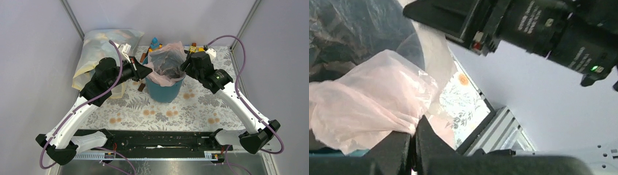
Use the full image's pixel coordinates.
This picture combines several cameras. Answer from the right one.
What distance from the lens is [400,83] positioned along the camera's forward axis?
126 mm

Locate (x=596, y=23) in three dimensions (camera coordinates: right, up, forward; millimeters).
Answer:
(108, 53, 248)

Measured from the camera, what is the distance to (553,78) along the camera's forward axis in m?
0.811

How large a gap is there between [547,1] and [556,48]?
0.045 meters

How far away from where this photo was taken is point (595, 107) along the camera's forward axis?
79.4 centimetres

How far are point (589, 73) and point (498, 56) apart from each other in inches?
23.05

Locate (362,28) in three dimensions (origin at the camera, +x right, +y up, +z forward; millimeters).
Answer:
(-133, 77, 350)

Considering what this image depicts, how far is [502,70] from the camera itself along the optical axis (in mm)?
876

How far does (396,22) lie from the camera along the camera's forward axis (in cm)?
33.6

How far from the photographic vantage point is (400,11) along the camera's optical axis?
1.081 ft

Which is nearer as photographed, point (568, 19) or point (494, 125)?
point (568, 19)

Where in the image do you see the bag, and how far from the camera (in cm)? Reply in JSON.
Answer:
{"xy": [357, 107], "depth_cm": 12.6}

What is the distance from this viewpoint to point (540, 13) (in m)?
0.271

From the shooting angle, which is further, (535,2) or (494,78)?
(494,78)

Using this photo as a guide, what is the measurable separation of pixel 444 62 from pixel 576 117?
62.2 cm

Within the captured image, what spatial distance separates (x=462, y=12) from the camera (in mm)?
277

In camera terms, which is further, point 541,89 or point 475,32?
point 541,89

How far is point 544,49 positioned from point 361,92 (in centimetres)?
20.5
